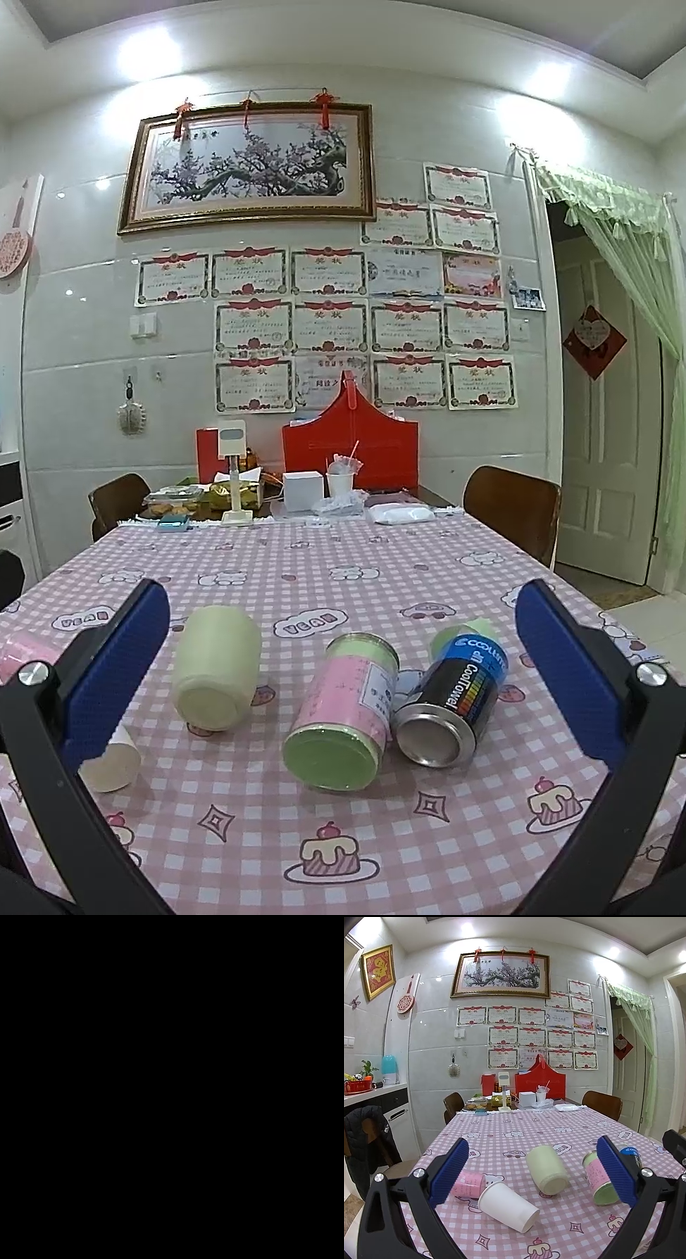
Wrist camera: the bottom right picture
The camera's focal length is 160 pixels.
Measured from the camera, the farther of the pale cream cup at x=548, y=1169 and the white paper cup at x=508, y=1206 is the pale cream cup.
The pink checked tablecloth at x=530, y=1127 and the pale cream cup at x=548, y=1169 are 41cm apart.
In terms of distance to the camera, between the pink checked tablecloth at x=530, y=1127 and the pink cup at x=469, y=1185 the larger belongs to the pink checked tablecloth.
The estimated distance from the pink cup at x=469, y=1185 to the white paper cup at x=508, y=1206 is 10cm.
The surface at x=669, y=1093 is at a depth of 143cm.
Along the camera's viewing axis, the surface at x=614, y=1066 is 221cm out.
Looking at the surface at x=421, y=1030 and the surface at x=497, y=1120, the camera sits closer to the surface at x=497, y=1120.
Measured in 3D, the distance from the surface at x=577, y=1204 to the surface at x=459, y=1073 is 138cm.
